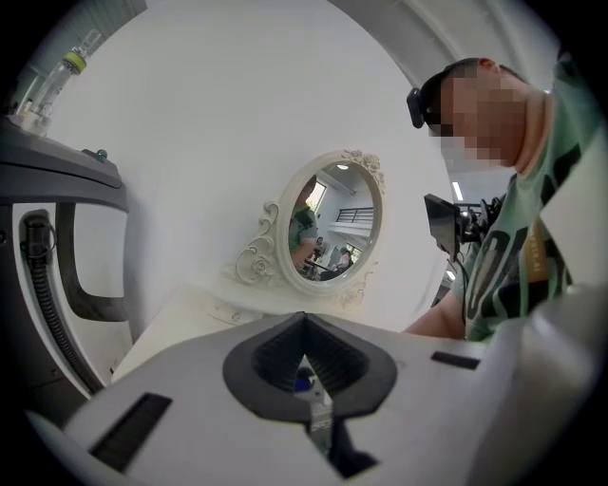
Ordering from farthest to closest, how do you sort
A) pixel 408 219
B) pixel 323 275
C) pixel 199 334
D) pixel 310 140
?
pixel 408 219
pixel 323 275
pixel 310 140
pixel 199 334

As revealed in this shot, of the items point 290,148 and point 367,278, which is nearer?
point 290,148

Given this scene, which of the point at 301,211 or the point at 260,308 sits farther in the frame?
the point at 301,211

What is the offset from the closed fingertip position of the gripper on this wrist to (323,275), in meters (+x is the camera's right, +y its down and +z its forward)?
(0.083, 0.102, 0.549)

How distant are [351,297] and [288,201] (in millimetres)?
558

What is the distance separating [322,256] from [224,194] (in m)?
0.474

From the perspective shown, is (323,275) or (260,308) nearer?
(260,308)

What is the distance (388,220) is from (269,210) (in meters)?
0.622

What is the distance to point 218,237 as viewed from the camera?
474 mm

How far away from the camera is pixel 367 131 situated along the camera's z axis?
0.589 m

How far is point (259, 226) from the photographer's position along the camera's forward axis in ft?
1.692

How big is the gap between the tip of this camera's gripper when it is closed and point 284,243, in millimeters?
422

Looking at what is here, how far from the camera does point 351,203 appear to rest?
0.654m

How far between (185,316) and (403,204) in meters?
1.124

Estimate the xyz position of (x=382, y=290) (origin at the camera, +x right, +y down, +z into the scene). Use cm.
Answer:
(48.5, 29.9, 79.9)

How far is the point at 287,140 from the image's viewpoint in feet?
1.610

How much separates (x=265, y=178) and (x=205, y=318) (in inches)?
20.20

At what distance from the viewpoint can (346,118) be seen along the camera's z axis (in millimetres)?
544

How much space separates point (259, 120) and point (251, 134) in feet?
0.237

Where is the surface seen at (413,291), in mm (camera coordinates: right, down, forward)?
(930, 418, 1009)

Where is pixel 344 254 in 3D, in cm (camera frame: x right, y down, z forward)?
(19.8, 5.9, 68.7)

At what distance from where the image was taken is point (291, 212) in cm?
50.9

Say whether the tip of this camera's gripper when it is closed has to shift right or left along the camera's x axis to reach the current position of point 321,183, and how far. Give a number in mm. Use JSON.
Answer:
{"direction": "right", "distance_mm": 65}

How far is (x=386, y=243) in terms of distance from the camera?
73.6cm

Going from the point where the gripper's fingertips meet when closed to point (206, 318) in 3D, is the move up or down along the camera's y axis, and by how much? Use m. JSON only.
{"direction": "down", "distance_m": 0.179}

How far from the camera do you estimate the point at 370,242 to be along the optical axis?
2.331 feet

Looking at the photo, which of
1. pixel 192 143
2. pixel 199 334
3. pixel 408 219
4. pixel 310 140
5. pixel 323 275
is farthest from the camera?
pixel 408 219
